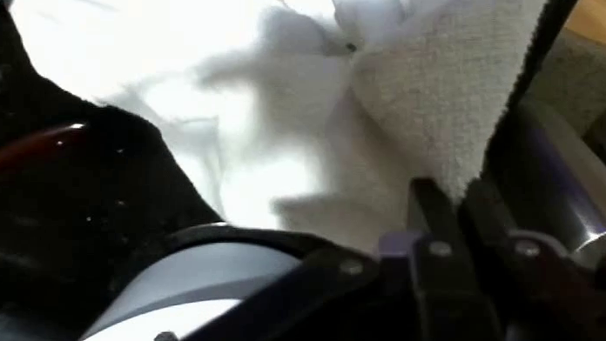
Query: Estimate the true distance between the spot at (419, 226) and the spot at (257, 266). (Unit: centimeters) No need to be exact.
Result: 33
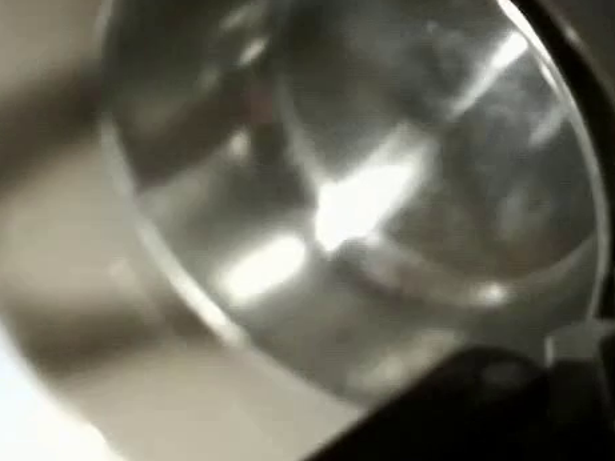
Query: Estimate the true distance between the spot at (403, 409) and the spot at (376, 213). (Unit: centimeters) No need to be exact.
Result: 12
